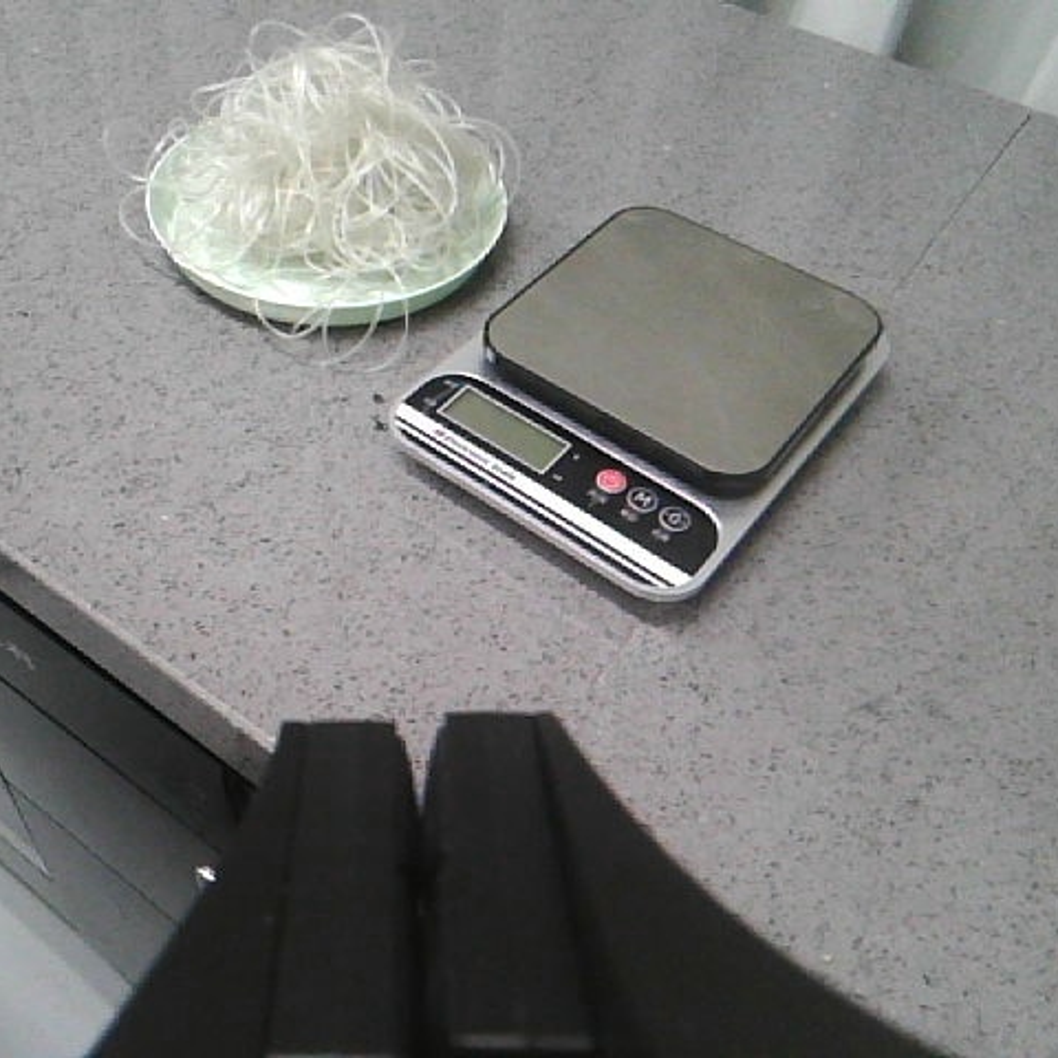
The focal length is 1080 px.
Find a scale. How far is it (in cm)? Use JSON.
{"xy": [633, 408], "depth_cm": 44.3}
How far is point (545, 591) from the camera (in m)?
0.424
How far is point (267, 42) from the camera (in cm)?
70.4
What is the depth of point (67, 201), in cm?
57.9
